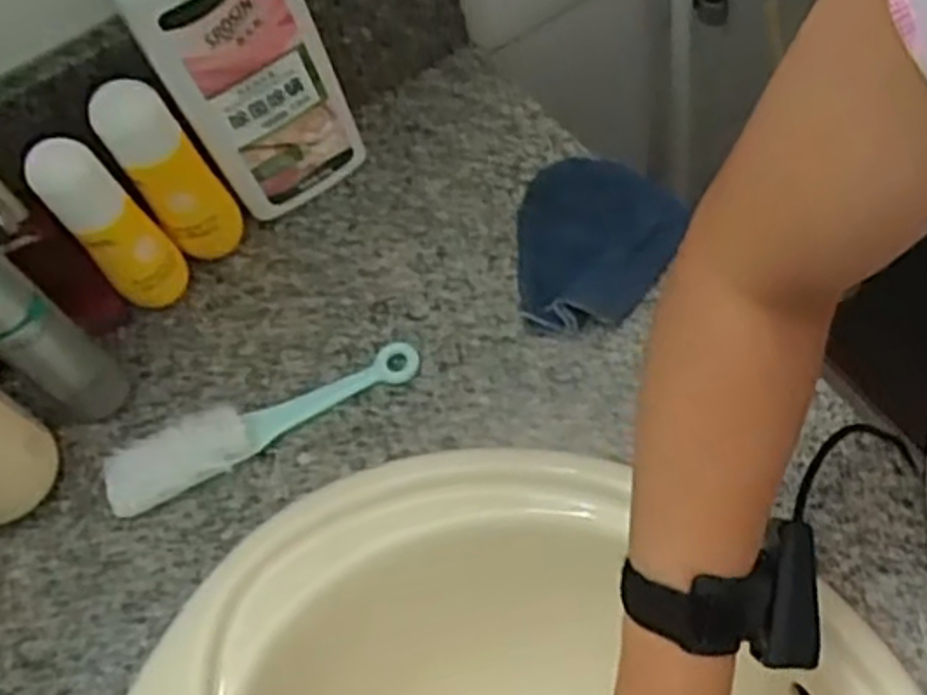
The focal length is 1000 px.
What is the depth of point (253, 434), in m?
0.611
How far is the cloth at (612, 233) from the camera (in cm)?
68.2
